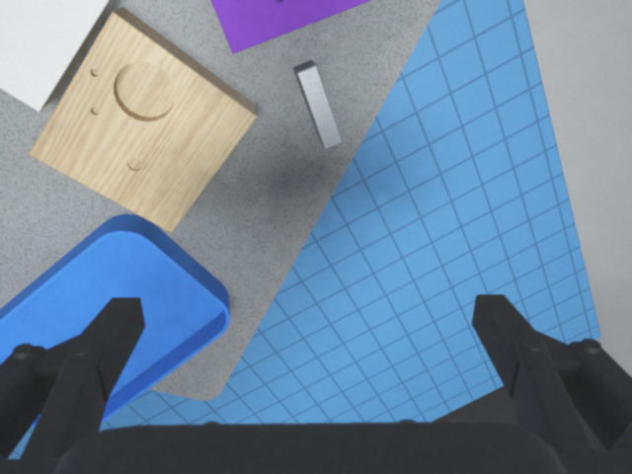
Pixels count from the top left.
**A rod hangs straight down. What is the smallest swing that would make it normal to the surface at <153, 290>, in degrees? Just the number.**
0

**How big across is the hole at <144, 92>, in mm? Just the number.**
33

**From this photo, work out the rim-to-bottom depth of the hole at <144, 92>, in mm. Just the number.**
11

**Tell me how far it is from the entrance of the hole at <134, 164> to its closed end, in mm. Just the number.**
3

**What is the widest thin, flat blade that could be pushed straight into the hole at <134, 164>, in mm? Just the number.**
9

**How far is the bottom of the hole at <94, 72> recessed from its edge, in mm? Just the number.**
5

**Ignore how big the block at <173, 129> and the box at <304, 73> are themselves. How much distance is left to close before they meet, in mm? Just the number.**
32

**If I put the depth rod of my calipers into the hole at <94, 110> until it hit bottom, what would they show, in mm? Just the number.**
4

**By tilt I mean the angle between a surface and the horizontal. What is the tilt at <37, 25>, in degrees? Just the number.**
0

